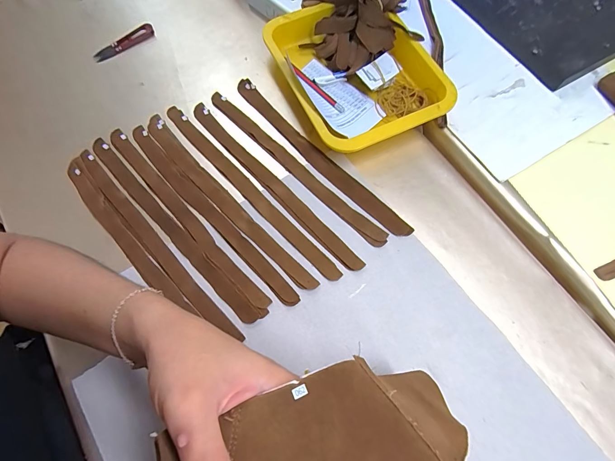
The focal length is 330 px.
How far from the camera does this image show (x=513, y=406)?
345mm

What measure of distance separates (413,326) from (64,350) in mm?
377

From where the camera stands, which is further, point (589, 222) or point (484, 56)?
point (484, 56)

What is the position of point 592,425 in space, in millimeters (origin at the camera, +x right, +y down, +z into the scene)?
(294, 201, 343)

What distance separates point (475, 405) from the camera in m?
0.343

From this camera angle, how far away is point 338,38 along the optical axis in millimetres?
480

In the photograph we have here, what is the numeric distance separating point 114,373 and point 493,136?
55.4 cm

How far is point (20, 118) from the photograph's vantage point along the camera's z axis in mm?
485

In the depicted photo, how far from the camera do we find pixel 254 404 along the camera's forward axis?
174mm

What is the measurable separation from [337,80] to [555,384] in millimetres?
467

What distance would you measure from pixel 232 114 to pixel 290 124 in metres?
0.085

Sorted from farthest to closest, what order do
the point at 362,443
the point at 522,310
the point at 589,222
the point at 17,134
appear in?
the point at 17,134 → the point at 589,222 → the point at 522,310 → the point at 362,443

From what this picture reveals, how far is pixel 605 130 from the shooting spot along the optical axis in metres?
0.475

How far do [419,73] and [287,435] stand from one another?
1.604ft

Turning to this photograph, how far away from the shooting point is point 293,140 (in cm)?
46.2

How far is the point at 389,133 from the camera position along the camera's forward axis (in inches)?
16.91

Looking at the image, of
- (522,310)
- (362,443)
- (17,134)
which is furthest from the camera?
(17,134)

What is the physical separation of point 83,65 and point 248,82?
253 mm

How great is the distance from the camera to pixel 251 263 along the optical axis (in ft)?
1.286

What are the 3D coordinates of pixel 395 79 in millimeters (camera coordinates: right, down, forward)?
(128, -221, 486)

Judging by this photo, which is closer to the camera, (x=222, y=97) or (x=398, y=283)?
(x=398, y=283)

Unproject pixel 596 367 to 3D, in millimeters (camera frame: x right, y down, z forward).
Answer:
(316, 150, 363)
